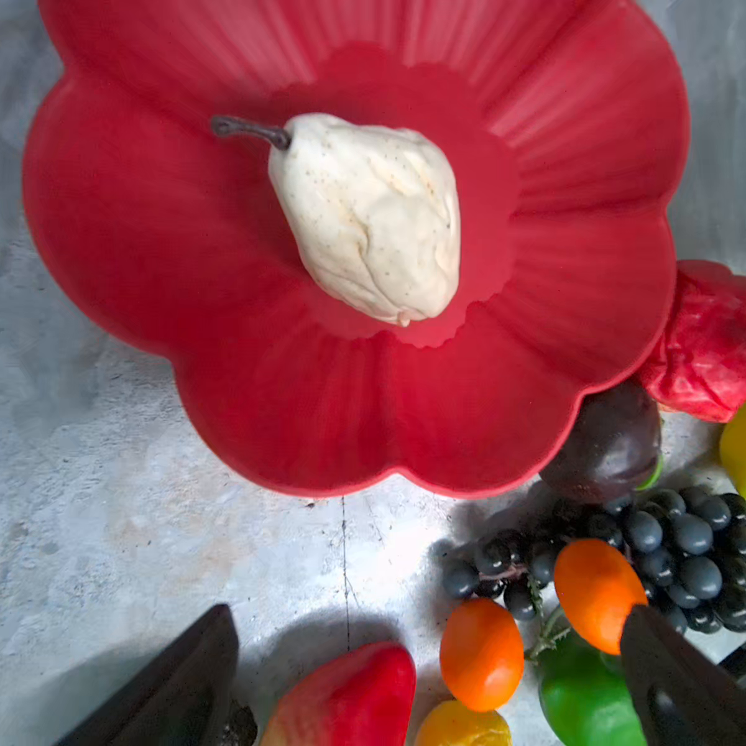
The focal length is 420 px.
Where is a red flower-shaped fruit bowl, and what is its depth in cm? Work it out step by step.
Pixel: (242, 362)
Edge pixels: (38, 248), (672, 248)
Size in the image = 672 − 38 = 634 px
Real size ≈ 24.0 cm
Distance from the camera = focal length × real size ÷ size in the image = 420 × 24.0 ÷ 634 = 15.9 cm
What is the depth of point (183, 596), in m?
0.192
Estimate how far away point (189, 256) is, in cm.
15.8
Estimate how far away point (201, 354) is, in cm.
14.7
